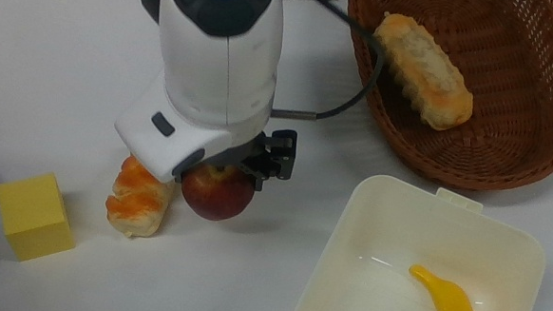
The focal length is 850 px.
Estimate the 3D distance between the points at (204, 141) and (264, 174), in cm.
17.0
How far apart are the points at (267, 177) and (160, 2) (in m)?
0.294
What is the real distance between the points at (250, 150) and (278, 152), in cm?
5.3
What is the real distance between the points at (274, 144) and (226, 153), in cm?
7.1
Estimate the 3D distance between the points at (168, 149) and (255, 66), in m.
0.119
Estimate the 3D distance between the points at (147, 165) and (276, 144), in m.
0.155
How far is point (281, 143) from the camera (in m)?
0.772
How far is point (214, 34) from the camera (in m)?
0.533
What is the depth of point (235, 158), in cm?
72.7
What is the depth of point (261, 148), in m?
0.765
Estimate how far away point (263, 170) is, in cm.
81.2
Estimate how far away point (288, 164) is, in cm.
78.4
